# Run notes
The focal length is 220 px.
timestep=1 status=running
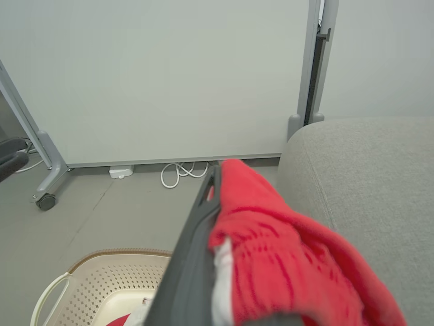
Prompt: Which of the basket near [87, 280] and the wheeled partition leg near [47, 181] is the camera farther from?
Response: wheeled partition leg

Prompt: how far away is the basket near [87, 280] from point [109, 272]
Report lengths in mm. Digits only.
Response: 47

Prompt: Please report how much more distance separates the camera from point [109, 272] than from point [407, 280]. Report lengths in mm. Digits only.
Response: 320

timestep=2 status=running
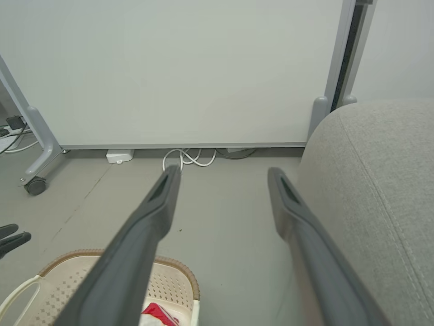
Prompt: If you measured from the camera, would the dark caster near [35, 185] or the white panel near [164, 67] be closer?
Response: white panel

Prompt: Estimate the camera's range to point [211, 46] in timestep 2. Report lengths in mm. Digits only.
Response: 573

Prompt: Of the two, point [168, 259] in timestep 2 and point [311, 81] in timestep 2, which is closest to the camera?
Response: point [168, 259] in timestep 2

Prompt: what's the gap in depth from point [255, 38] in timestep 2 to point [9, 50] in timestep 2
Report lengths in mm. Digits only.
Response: 85

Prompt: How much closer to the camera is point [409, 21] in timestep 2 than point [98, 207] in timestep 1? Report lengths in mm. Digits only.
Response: 354

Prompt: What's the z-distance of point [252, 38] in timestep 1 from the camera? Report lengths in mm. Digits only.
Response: 618

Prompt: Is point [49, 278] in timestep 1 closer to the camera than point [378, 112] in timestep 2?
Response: No.

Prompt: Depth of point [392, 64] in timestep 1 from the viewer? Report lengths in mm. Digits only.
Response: 620

